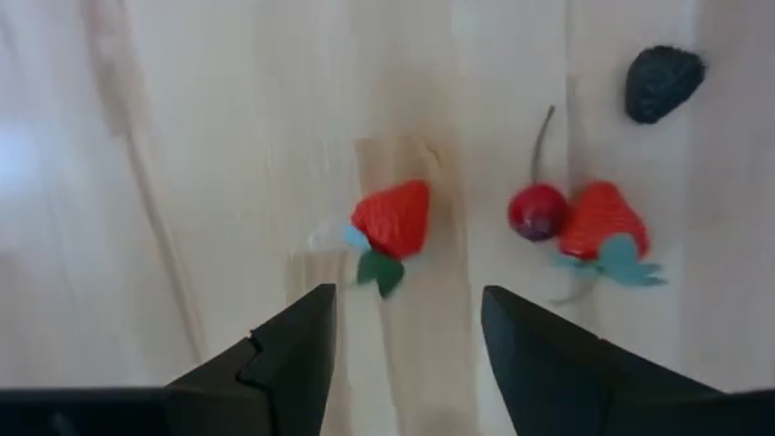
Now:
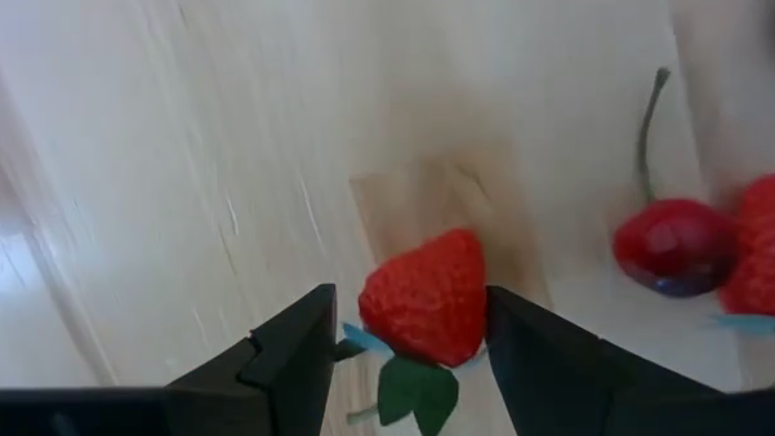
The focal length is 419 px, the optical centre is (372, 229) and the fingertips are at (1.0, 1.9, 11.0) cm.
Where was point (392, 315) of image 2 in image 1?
[370, 227]
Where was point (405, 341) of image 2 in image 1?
[376, 241]
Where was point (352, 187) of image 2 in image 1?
[355, 144]
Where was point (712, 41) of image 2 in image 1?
[585, 94]
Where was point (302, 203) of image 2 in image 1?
[321, 151]
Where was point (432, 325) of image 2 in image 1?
[393, 235]
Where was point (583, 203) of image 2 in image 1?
[496, 175]
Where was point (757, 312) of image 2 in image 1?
[572, 254]
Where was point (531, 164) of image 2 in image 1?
[469, 146]
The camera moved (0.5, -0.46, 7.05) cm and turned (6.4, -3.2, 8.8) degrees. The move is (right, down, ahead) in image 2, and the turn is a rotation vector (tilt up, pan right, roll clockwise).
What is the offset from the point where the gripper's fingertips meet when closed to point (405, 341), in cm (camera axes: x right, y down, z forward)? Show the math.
Same point in image 1: (376, 241)
Lens distortion: small
Corrected for the turn = (376, 241) rotated by (-6.4, 3.2, -8.8) degrees = (405, 286)
Parallax in y = 286 - 341 = -55 px
Pixels from centre = 286 - 229 = 57 px
Depth = (focal length × move down - pixels from centre × move ahead) / parallax = (419 × (-0.46) - 57 × 7.05) / (-55) = (-192.74 - 401.85) / (-55) = -594.59 / (-55) = 10.8 cm
Right of the camera = (x - centre x) × depth / focal length = (405 - 372) × 10.8 / 419 = 0.9 cm
Down from the camera = (y - centre y) × depth / focal length = (341 - 229) × 10.8 / 419 = 2.9 cm
From the fingertips = (right, down, depth) - fingertips = (0.9, 2.9, 10.8) - (1.0, 1.9, 11.0) = (-0.1, 1.0, -0.2) cm
If I closed now, would that point be between the fingertips? yes
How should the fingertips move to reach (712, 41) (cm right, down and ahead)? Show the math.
Same point in image 1: (585, 94)
Lens distortion: small
Corrected for the turn = (585, 94) rotated by (-6.4, 3.2, -8.8) degrees = (588, 109)
Parallax in x = 588 - 712 = -124 px
Pixels from centre = 588 - 372 = 216 px
Depth = (focal length × move right - pixels from centre × move ahead) / parallax = (419 × 0.5 - 216 × 7.05) / (-124) = (209.5 - 1522.8) / (-124) = -1313.3 / (-124) = 10.6 cm
Right of the camera = (x - centre x) × depth / focal length = (712 - 372) × 10.6 / 419 = 8.6 cm
Down from the camera = (y - centre y) × depth / focal length = (41 - 229) × 10.6 / 419 = -4.8 cm
From the fingertips = (right, down, depth) - fingertips = (8.6, -4.8, 10.6) - (1.0, 1.9, 11.0) = (7.6, -6.7, -0.4) cm
If I closed now, would that point be between the fingertips? no
